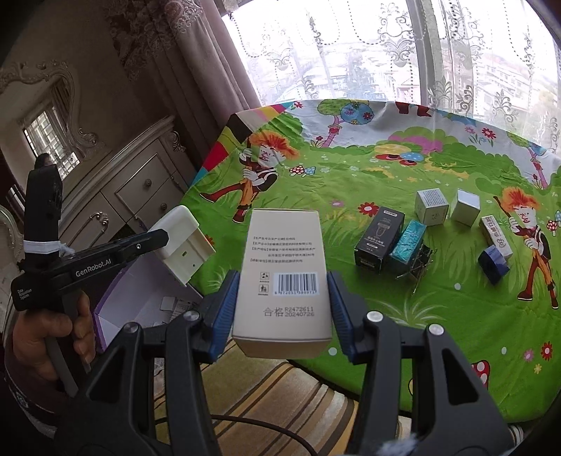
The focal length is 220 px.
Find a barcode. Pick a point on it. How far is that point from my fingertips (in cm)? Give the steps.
Where the fingertips would meet: pixel (285, 277), depth ≈ 12.9 cm
Barcode: pixel (298, 284), depth ≈ 11.0 cm
Ahead = object depth - fingertip depth = 11.0 - 12.9 = -1.9 cm
Right of the fingertips ≈ 0.7 cm
Down from the fingertips ≈ -0.1 cm
Straight-line distance = √(ahead² + right² + down²) = √((-1.9)² + 0.7² + (-0.1)²) = 2.0 cm
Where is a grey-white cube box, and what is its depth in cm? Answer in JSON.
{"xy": [431, 205], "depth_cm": 25.3}
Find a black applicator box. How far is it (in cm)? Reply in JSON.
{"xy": [380, 236], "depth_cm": 25.0}
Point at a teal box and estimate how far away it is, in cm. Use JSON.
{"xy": [404, 252], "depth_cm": 23.1}
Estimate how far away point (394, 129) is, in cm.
48.4
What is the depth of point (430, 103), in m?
0.452
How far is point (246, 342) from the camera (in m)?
0.091
